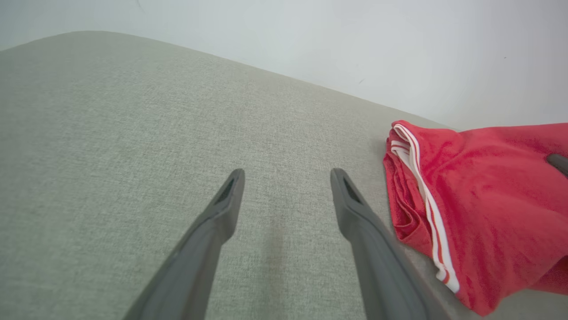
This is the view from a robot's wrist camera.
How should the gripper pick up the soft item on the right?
Gently pinch a raised fold.
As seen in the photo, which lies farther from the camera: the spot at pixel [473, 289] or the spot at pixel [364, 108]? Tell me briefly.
That's the spot at pixel [364, 108].
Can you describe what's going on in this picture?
Two grey gripper fingers reach over a wide grey surface with a fabric-like texture. A red cloth item with white trim lies bunched up on the right, with a small dark object over it at the edge of the view. The background is a plain, pale wall.
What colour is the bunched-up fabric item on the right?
It is red with white trim.
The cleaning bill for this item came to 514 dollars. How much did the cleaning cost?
514 dollars
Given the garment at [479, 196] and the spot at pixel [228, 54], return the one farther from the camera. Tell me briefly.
The spot at pixel [228, 54] is the more distant one.
